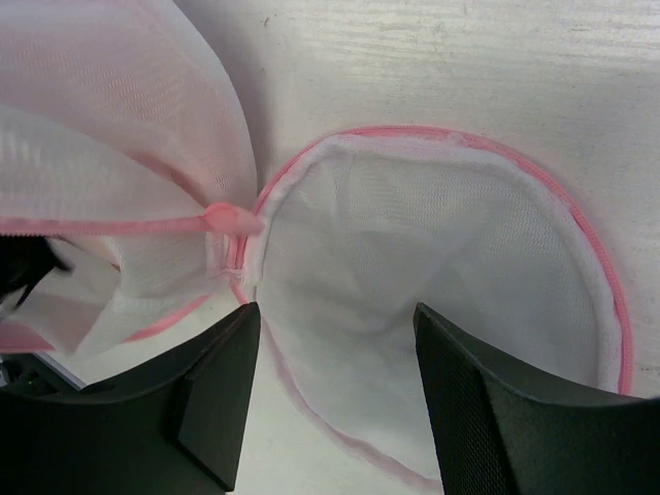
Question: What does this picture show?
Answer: A gripper's two dark fingers are over a thin white mesh fabric item with pink edging, lying on a pale surface.

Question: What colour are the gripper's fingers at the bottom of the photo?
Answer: Black

Question: Give me the range from the camera to pixel (598, 363). Reply in plain English.
Answer: Depth: 13.2 centimetres.

Question: Pixel (36, 76) is how far from the camera? Reply in plain English.
Answer: The camera is 11.3 centimetres from pixel (36, 76).

Question: How far does the camera sit from the spot at (433, 226)? Reply in plain English.
Answer: It's about 14.8 centimetres away.

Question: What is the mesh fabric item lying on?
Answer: It is lying on a pale, whitish surface.

